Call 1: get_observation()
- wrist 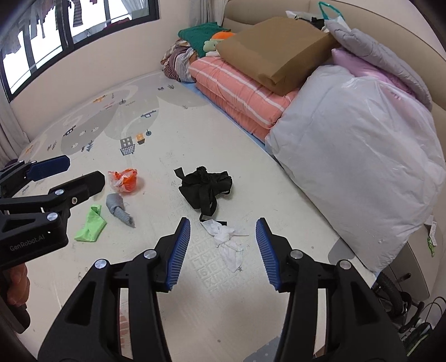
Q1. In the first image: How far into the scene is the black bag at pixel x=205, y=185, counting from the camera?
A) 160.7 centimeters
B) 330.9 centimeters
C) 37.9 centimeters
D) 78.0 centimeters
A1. C

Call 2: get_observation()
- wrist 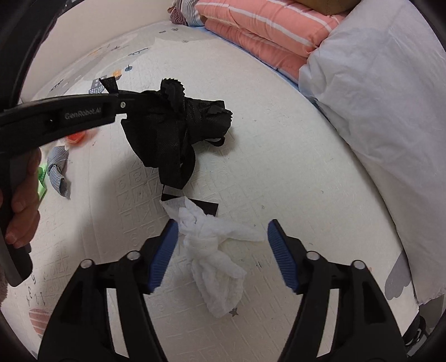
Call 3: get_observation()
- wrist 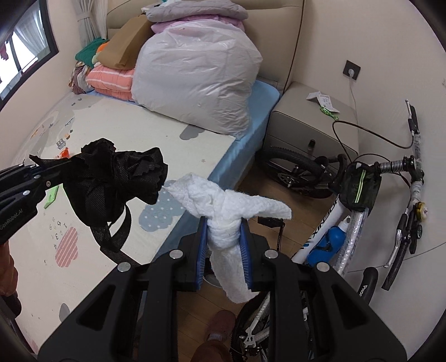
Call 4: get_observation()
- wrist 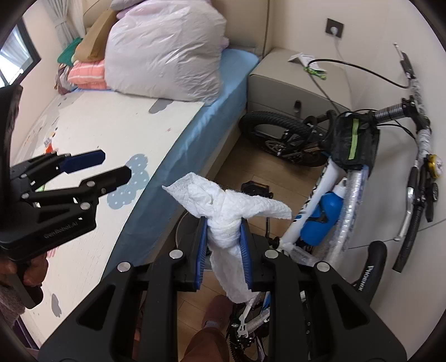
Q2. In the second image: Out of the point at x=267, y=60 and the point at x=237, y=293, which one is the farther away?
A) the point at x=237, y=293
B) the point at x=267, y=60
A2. B

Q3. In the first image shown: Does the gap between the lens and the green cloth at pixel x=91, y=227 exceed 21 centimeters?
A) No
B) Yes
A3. B

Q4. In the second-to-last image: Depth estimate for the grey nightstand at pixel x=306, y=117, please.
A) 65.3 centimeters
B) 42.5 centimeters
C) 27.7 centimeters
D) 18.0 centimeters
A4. A

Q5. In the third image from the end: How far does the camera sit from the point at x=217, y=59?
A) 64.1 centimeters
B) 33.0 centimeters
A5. B

